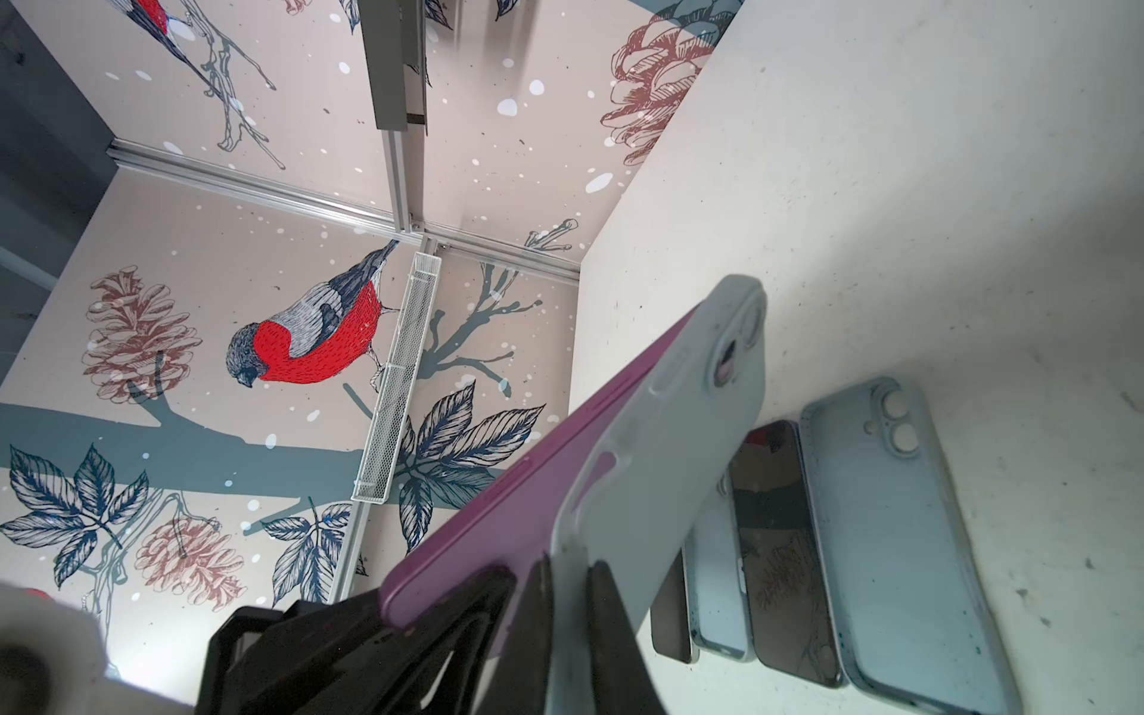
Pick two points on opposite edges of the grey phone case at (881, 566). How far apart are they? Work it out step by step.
Actual span ≈ 7.7 cm
Opposite edges: (826, 584), (967, 540)
Span in pixels = √((967 − 826)² + (584 − 540)²) = 148 px
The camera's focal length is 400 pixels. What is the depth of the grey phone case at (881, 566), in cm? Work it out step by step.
Depth = focal length × actual span ÷ span in pixels = 400 × 7.7 ÷ 148 = 20.8 cm
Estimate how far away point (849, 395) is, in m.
0.252
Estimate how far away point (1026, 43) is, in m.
0.198
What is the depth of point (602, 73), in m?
0.578
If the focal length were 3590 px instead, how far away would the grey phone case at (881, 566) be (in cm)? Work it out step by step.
Depth = focal length × actual span ÷ span in pixels = 3590 × 7.7 ÷ 148 = 186.8 cm
